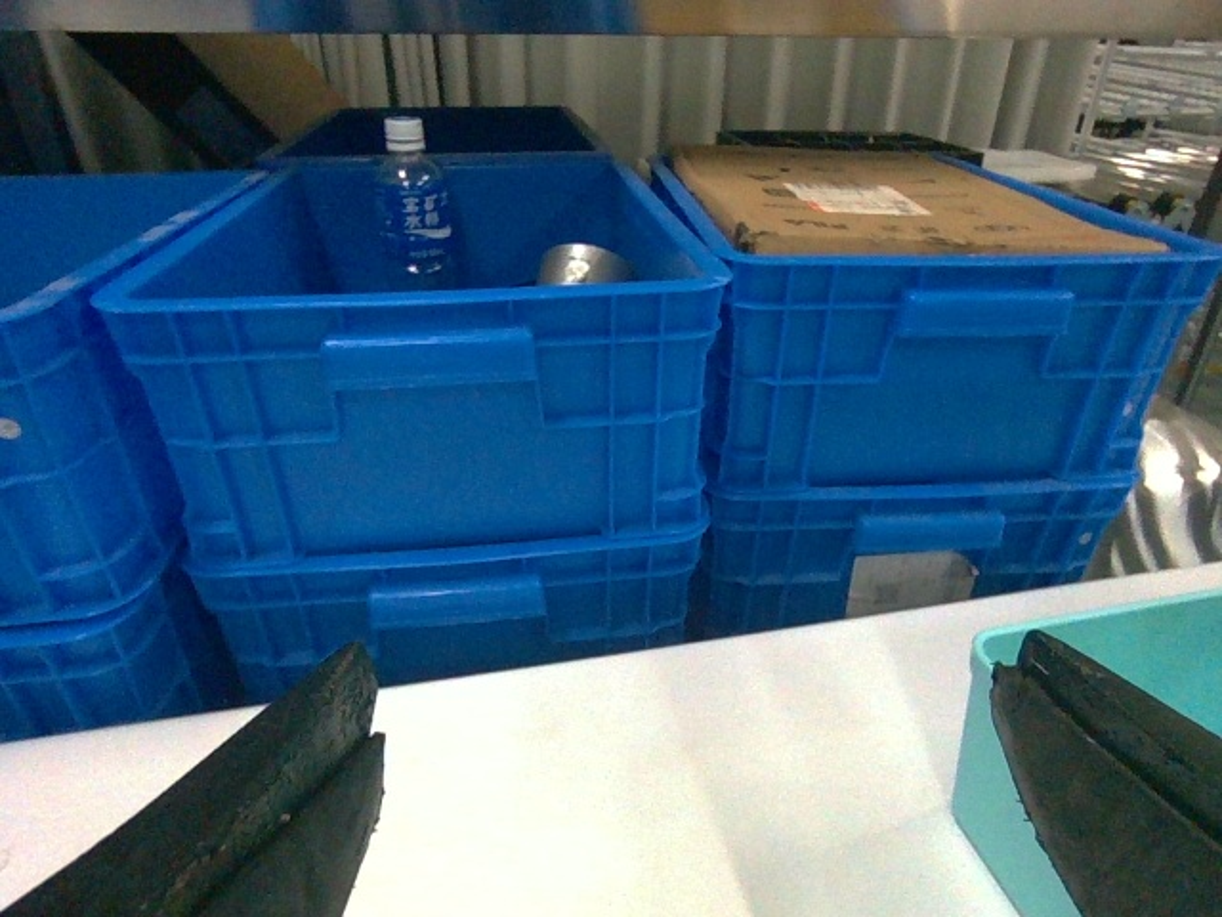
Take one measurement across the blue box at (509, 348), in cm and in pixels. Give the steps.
Physical span ≈ 28.9 cm
Edges: (137, 374), (713, 334)
Span in pixels = √((713 − 137)² + (374 − 334)²) = 577 px
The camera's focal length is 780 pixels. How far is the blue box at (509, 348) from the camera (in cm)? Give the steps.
Distance = focal length × physical span ÷ span in pixels = 780 × 28.9 ÷ 577 = 39.1 cm
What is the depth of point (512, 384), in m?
0.406
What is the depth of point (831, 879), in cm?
33.6
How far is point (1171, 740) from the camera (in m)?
0.076
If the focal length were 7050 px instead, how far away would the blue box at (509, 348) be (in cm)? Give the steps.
Distance = focal length × physical span ÷ span in pixels = 7050 × 28.9 ÷ 577 = 353.1 cm
